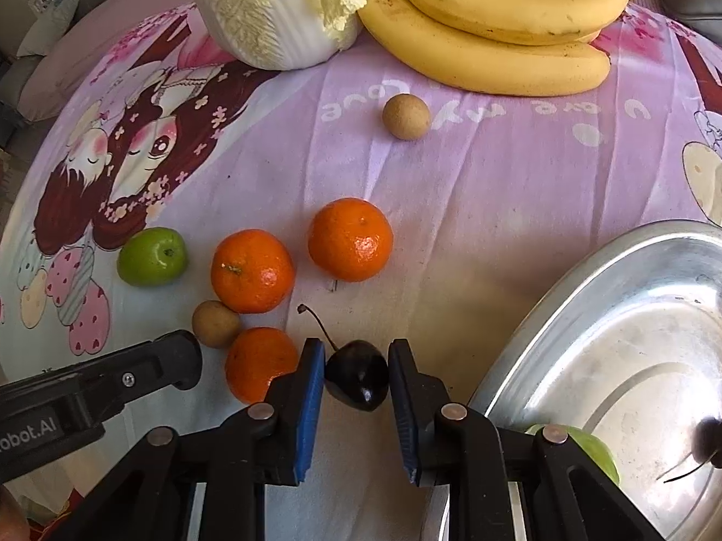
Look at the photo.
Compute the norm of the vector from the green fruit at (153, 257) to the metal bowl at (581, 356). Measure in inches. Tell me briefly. Around 8.7 in, point to point.
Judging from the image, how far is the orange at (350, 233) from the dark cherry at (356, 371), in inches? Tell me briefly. Somewhere around 2.1 in.
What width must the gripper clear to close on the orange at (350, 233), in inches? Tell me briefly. Maybe 1.4 in.
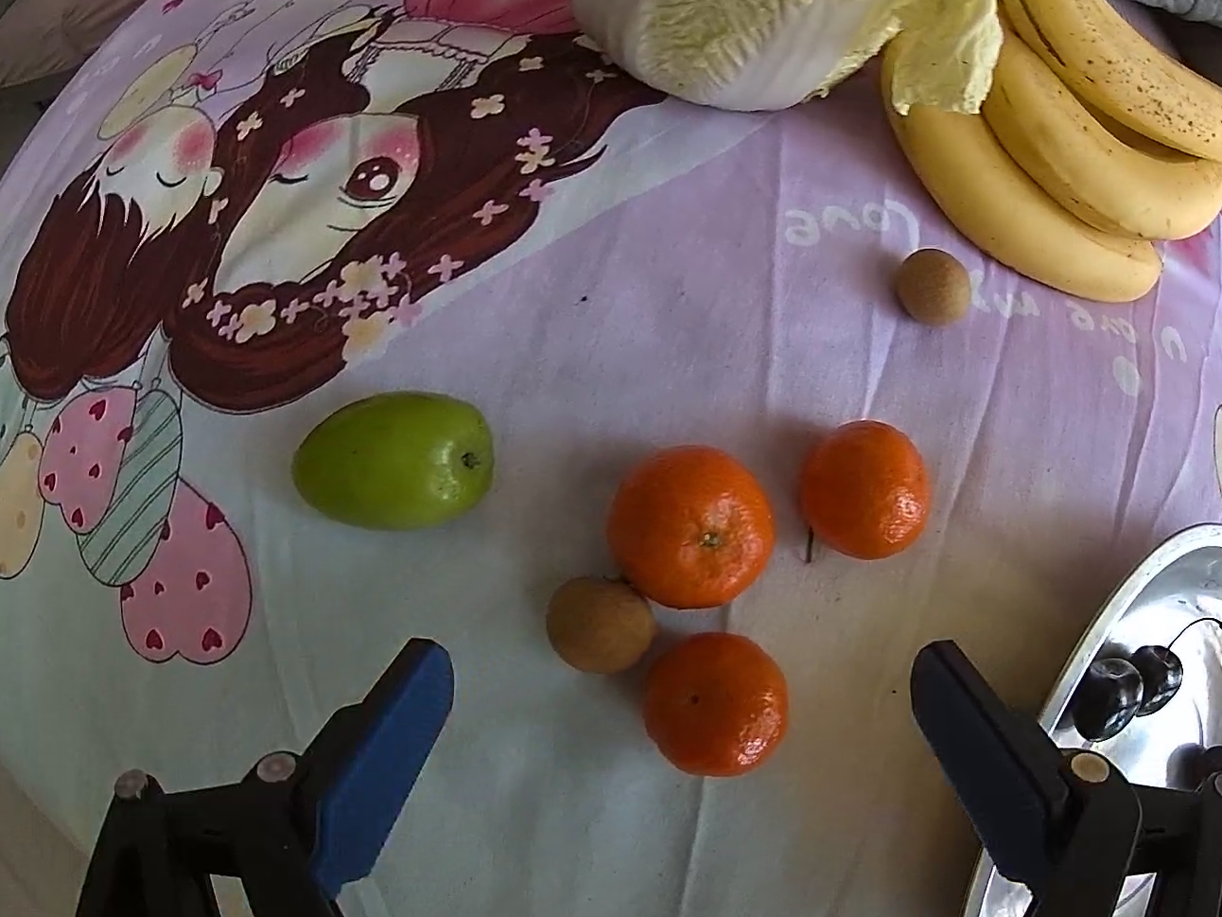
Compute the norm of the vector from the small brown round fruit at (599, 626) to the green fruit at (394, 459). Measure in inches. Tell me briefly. Around 2.5 in, point to point.
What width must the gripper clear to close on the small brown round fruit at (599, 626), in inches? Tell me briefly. Maybe 1.0 in.
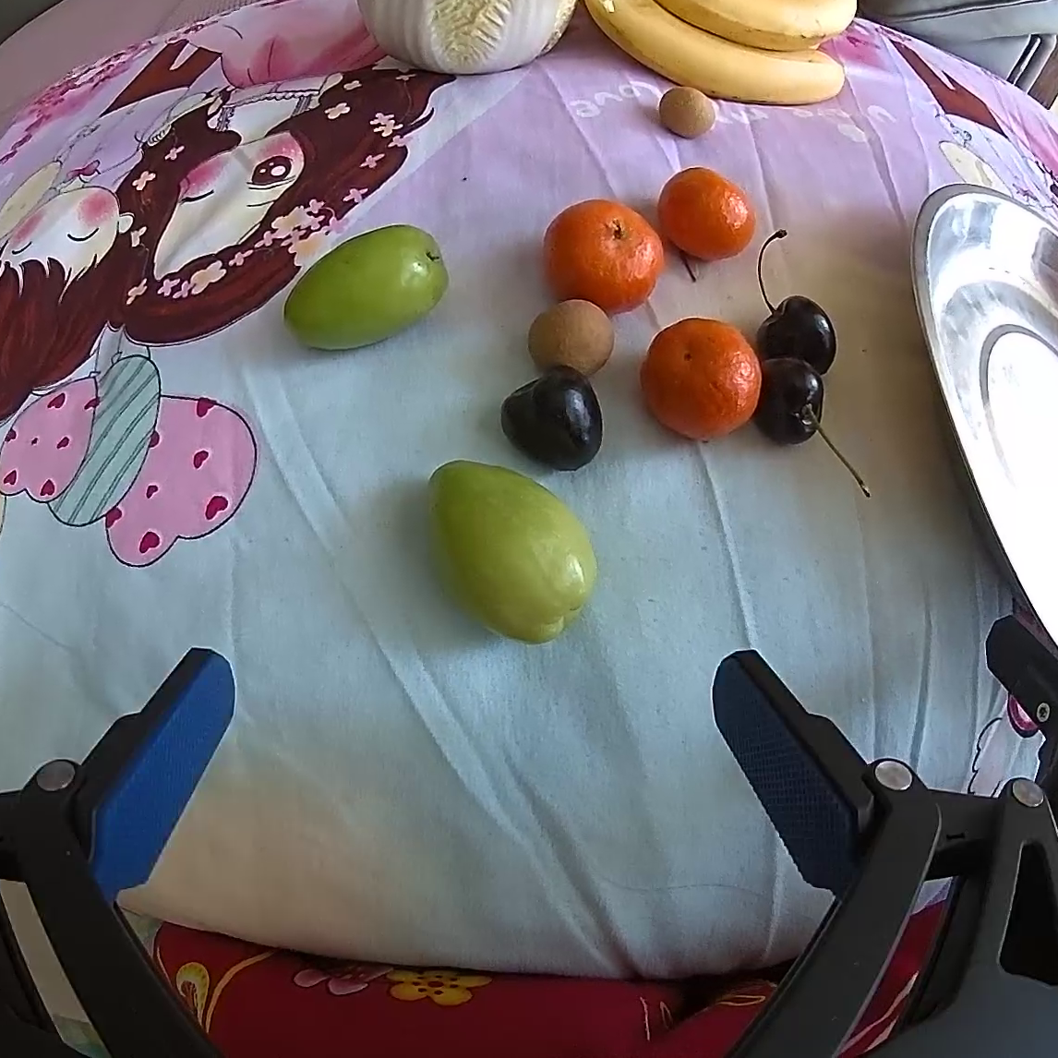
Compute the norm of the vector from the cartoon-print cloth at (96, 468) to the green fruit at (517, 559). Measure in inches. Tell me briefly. Around 6.4 in, point to point.
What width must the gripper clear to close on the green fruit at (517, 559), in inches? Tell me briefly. Maybe 1.4 in.
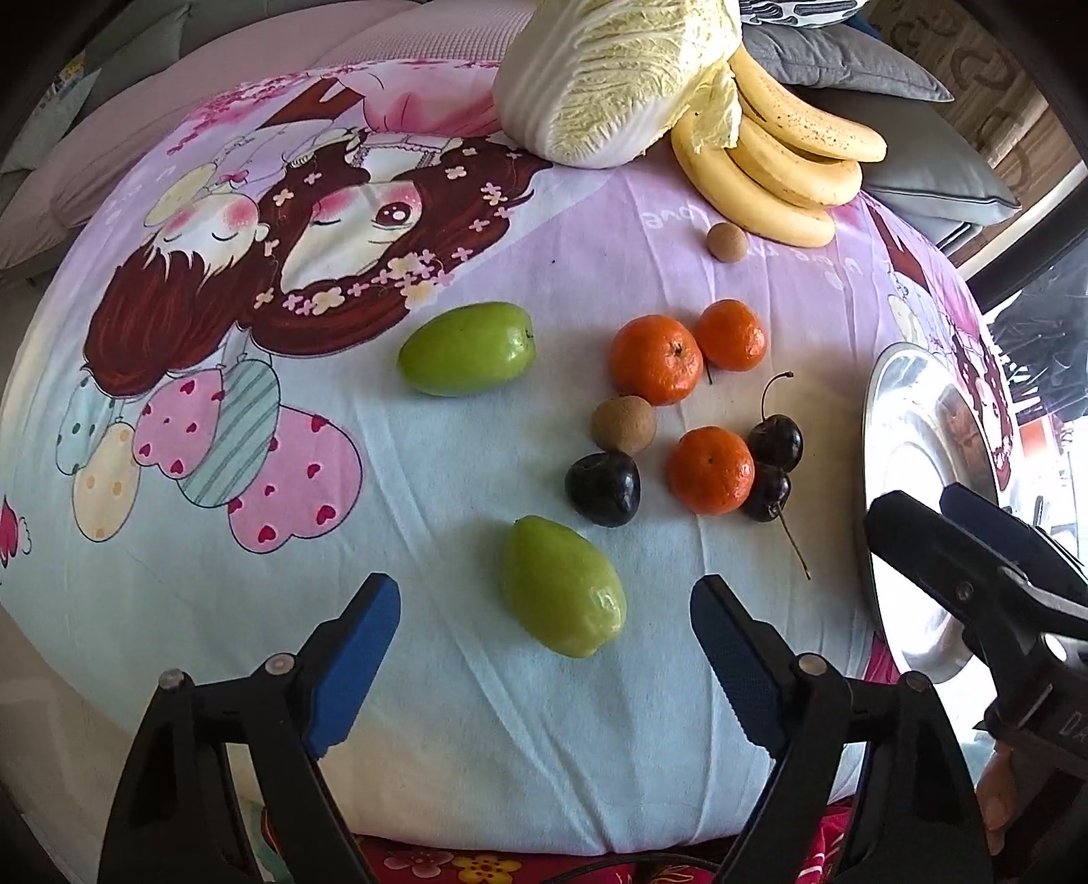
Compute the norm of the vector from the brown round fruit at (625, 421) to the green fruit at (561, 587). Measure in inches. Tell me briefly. Around 2.7 in, point to point.
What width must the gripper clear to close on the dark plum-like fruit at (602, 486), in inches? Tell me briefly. Maybe 1.1 in.
